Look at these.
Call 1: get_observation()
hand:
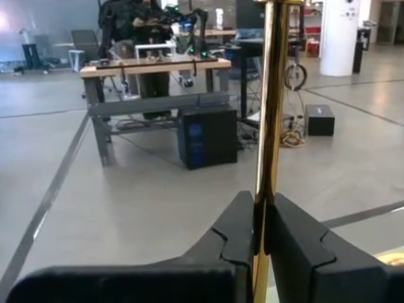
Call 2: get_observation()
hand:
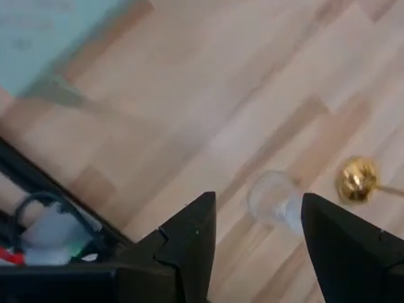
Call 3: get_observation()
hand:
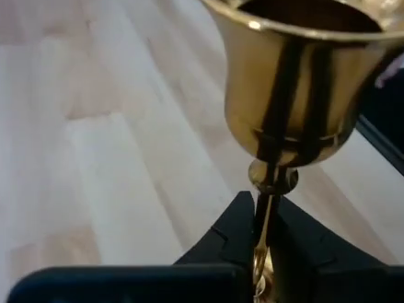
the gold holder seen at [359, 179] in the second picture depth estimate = 0.37 metres
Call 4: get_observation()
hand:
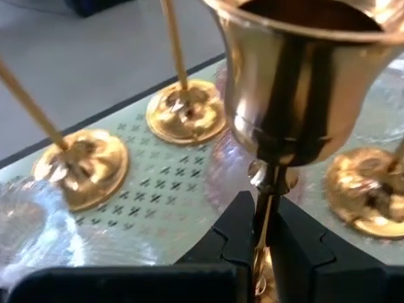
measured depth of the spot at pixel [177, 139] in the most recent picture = 0.22 metres
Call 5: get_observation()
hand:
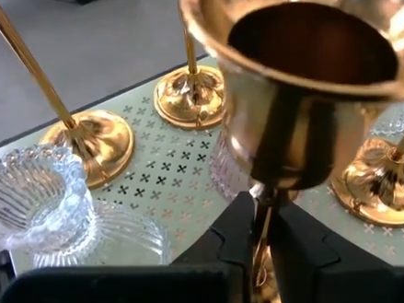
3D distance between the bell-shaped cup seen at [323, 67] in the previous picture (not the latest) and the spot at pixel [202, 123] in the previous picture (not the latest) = 0.17 metres
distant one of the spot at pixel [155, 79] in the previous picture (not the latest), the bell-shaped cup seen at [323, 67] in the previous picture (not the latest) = the spot at pixel [155, 79] in the previous picture (not the latest)
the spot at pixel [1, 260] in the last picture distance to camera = 0.31 metres
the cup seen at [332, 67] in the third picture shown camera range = 0.05 metres
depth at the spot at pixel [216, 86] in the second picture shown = 0.34 metres
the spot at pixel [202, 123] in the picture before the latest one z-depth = 0.22 metres
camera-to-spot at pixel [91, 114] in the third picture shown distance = 0.25 metres
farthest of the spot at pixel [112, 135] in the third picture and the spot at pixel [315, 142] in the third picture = the spot at pixel [112, 135] in the third picture
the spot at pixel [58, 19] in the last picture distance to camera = 2.07 metres
